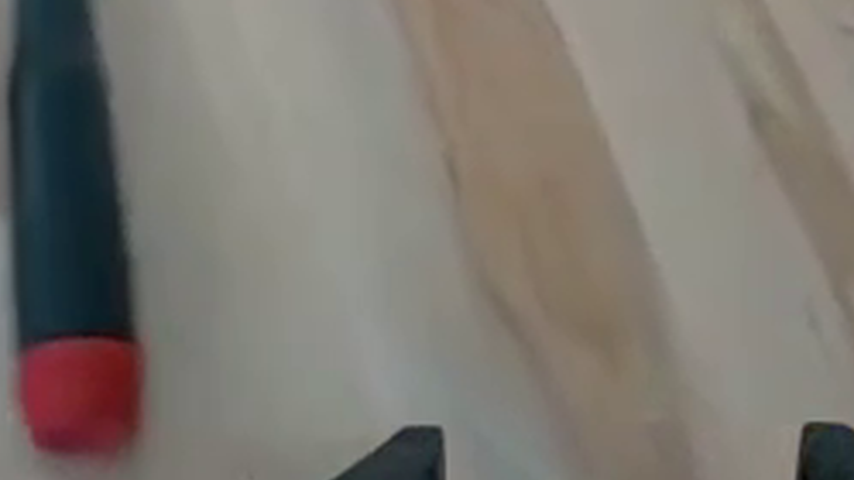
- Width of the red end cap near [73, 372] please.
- In reality, the red end cap near [73, 372] is 1.3 centimeters wide.
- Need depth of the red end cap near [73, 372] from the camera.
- The range from the camera to the red end cap near [73, 372] is 12.7 centimeters.
